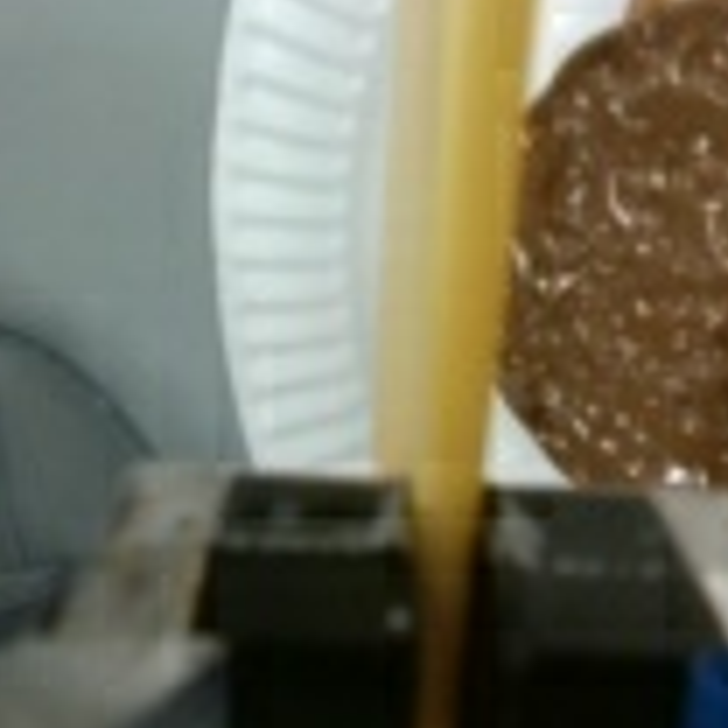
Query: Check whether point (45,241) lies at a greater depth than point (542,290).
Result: Yes
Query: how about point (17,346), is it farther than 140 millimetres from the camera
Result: Yes
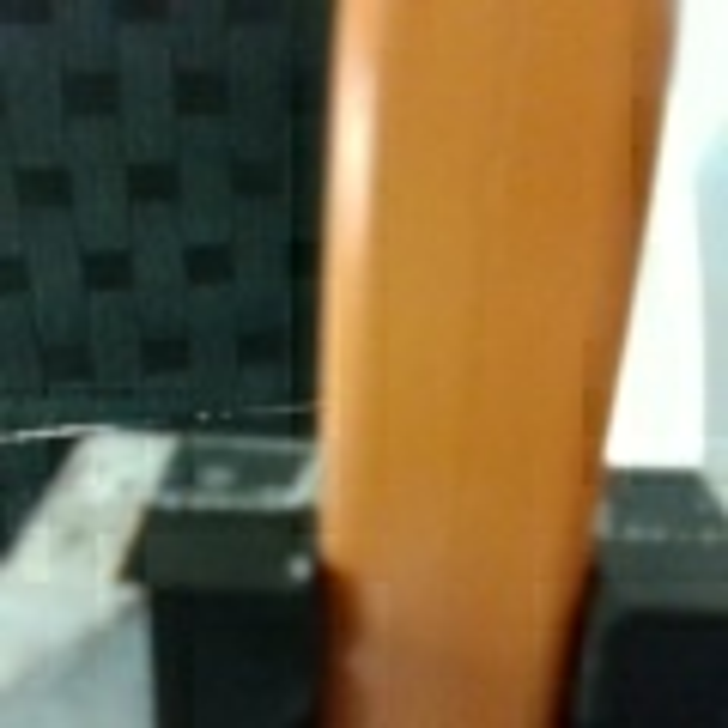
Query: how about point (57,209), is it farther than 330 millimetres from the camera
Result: Yes
